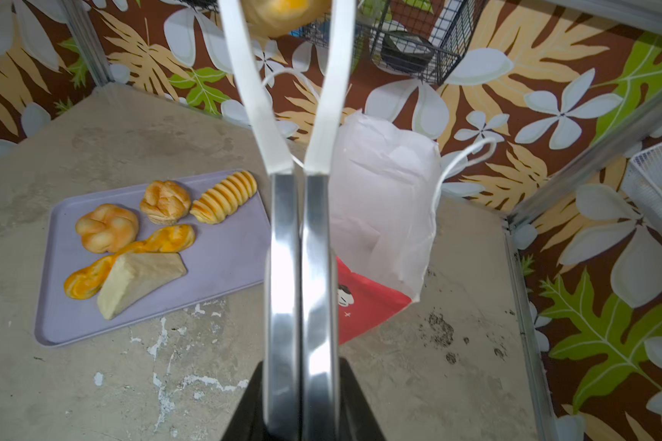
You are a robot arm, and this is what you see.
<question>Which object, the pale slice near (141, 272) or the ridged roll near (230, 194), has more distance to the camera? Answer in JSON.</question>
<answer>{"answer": "ridged roll"}</answer>
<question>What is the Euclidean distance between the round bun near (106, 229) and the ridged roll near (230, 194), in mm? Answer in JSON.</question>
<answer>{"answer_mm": 218}</answer>
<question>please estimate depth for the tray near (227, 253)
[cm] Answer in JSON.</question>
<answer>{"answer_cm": 48.8}</answer>
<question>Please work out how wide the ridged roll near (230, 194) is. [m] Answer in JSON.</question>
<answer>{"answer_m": 0.064}</answer>
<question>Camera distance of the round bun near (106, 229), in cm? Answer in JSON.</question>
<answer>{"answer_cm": 44.1}</answer>
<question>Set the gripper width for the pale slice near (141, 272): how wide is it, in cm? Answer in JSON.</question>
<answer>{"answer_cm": 6.9}</answer>
